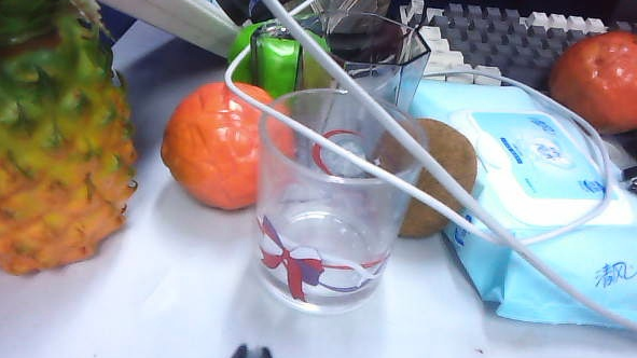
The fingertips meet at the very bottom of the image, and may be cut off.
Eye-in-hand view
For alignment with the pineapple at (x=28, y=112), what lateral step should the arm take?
Left by 4.0 in
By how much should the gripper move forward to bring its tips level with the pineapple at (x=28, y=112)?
4.6 in
